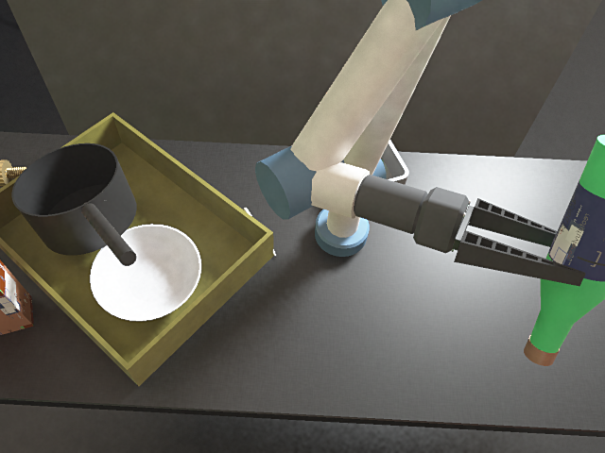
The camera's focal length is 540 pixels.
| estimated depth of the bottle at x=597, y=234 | 468 mm |
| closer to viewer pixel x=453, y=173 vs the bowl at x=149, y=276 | The bowl at x=149, y=276 |
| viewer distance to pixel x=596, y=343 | 867 mm |
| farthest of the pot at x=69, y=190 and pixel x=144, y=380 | The pot at x=69, y=190 |
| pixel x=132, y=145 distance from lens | 1022 mm |
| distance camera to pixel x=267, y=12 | 1223 mm |
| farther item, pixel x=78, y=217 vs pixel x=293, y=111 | Pixel x=293, y=111 |
